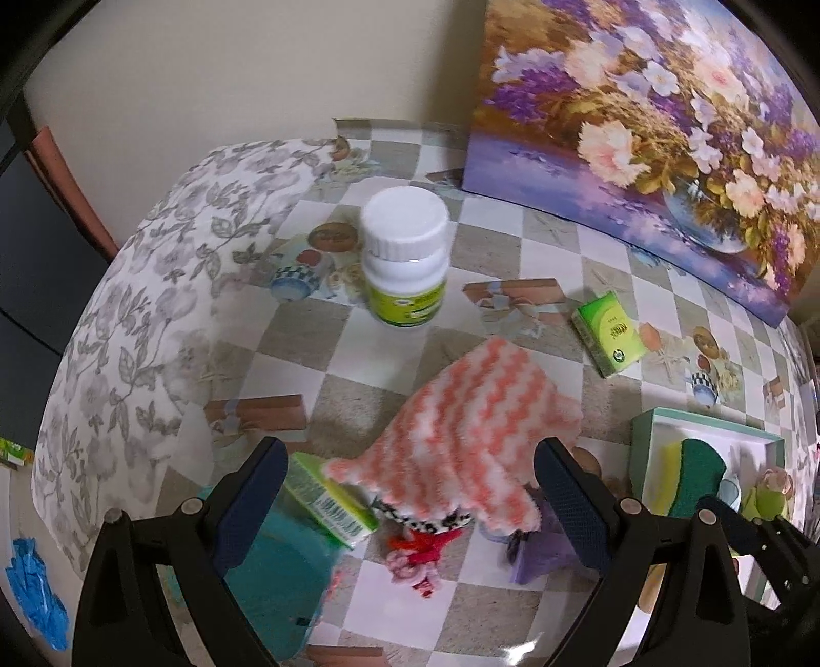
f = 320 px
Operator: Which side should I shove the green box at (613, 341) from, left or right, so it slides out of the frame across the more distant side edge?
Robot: Right.
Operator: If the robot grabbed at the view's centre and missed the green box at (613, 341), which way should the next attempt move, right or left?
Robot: Right.
